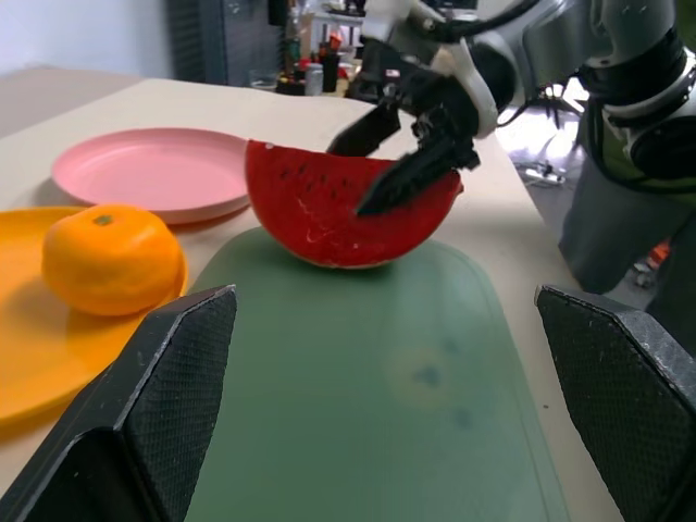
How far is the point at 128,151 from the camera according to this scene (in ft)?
1.485

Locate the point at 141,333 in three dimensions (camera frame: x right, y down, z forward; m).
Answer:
(-0.034, 0.012, 0.070)

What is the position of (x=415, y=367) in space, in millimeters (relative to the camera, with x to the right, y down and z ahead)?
(39, 60, 246)

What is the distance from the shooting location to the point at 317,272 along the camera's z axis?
31.0cm

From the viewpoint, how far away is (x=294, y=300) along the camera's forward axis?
283 mm

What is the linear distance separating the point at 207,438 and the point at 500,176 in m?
0.504

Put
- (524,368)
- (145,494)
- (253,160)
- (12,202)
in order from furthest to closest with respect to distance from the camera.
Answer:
1. (12,202)
2. (253,160)
3. (524,368)
4. (145,494)

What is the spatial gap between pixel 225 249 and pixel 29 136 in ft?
1.159

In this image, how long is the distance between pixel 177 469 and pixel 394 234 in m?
0.241

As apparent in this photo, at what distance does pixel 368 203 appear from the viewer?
29.0 centimetres

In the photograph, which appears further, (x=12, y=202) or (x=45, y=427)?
(x=12, y=202)

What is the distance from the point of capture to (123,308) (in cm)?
24.5

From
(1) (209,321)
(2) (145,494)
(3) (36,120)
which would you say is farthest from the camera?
(3) (36,120)

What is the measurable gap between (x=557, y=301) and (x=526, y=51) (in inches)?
9.14

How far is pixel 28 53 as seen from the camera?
75.1 cm

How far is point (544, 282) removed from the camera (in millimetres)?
333

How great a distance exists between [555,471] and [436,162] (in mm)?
179

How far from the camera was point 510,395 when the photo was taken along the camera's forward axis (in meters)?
0.237

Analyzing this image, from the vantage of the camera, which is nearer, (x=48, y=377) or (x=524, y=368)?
(x=48, y=377)

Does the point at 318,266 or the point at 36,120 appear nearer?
the point at 318,266

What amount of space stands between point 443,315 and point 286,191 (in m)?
0.138

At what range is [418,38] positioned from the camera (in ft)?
0.936

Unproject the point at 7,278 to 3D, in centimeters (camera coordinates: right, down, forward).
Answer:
(-21.9, 1.0, 27.1)
